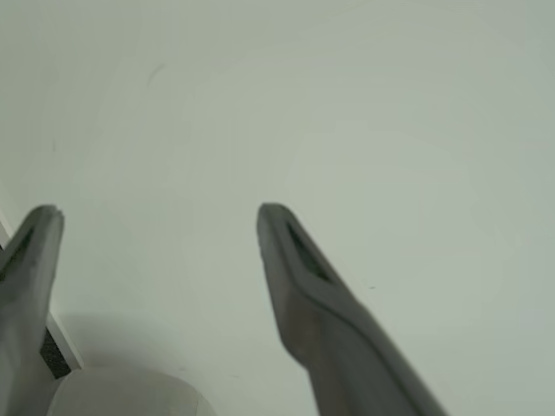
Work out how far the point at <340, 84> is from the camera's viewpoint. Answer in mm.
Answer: The camera is 603 millimeters from the point at <340, 84>.
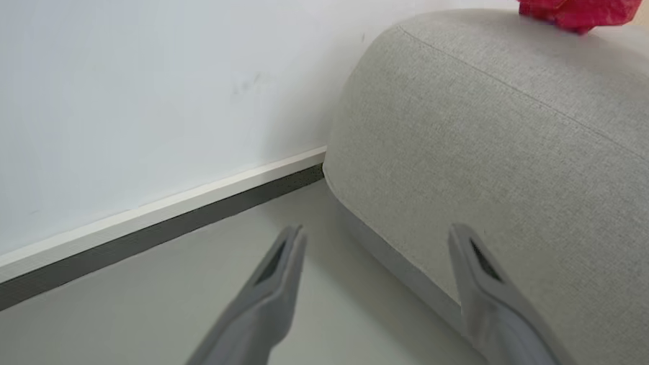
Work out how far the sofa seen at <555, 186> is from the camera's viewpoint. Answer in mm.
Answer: The camera is 264 millimeters from the sofa seen at <555, 186>.
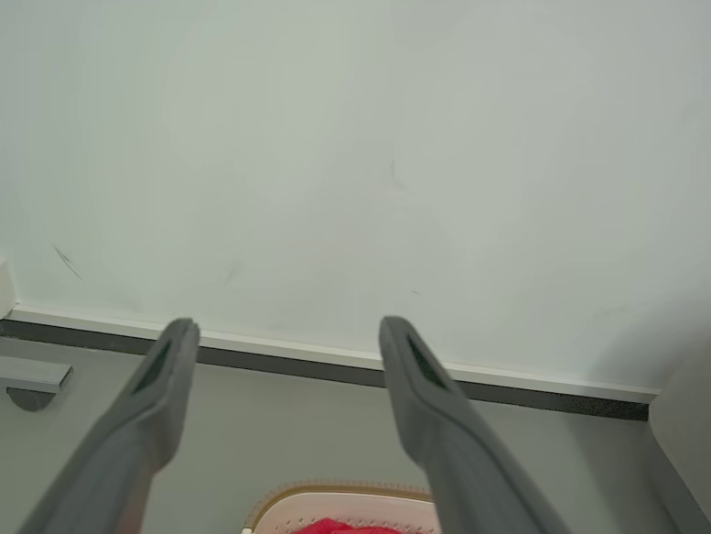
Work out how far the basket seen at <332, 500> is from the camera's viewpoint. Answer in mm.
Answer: The camera is 439 millimeters from the basket seen at <332, 500>.
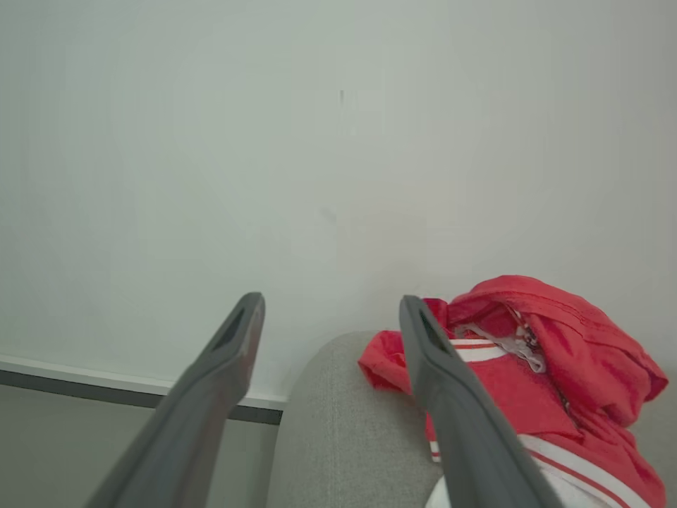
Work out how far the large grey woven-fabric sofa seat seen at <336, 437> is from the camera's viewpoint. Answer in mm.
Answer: The camera is 287 millimeters from the large grey woven-fabric sofa seat seen at <336, 437>.
